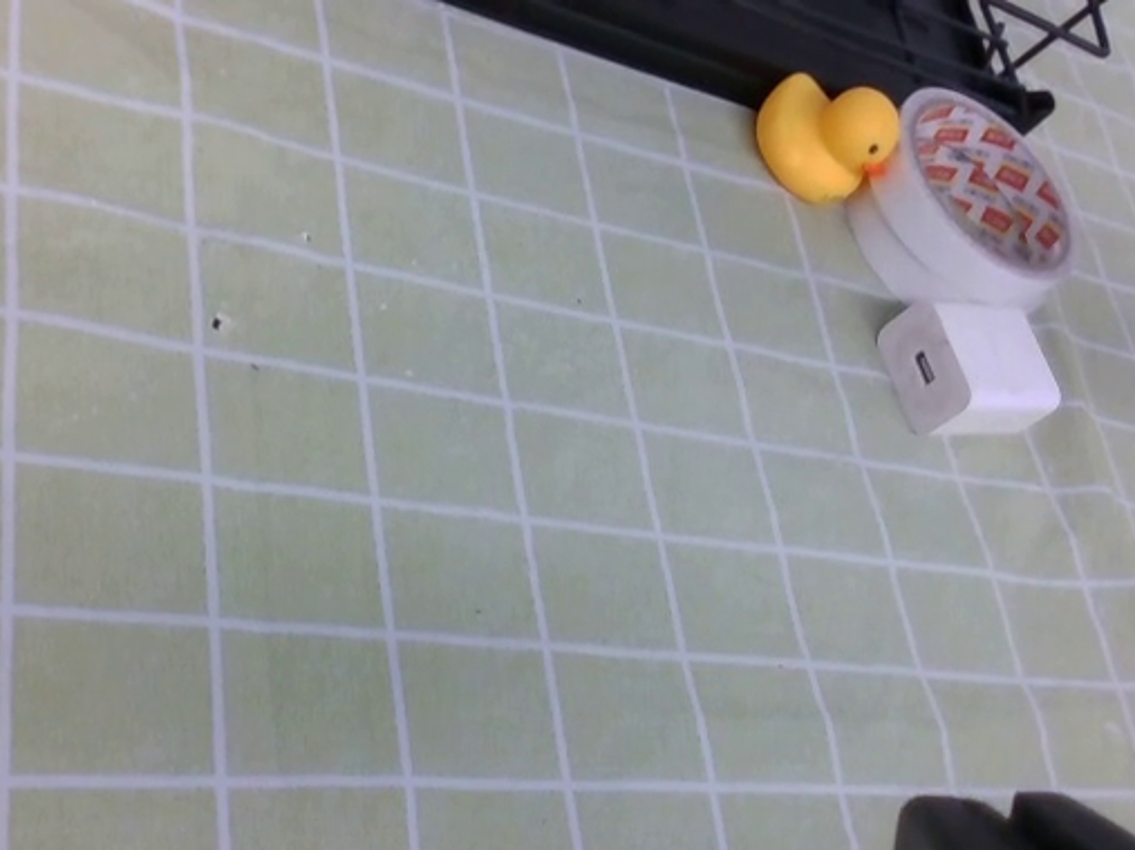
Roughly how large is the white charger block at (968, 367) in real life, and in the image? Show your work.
True span ≈ 6.1 cm
Edges: (887, 367), (1048, 367)
Span in pixels = 1048 - 887 = 161 px
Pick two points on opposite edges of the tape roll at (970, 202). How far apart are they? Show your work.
True span ≈ 9.3 cm
Edges: (905, 101), (1026, 305)
Span in pixels = √((1026 - 905)² + (305 - 101)²) = 237 px
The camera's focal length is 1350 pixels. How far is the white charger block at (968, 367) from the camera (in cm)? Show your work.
Distance = focal length × true span / span in pixels = 1350 × 6.1 / 161 = 51.1 cm
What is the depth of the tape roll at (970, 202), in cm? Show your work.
Distance = focal length × true span / span in pixels = 1350 × 9.3 / 237 = 53.0 cm
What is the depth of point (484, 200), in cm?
44.4
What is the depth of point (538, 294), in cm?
43.7
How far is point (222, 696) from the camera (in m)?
0.32
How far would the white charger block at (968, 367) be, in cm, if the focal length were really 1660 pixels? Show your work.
Distance = focal length × true span / span in pixels = 1660 × 6.1 / 161 = 62.9 cm
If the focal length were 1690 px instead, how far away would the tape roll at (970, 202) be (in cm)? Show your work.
Distance = focal length × true span / span in pixels = 1690 × 9.3 / 237 = 66.3 cm
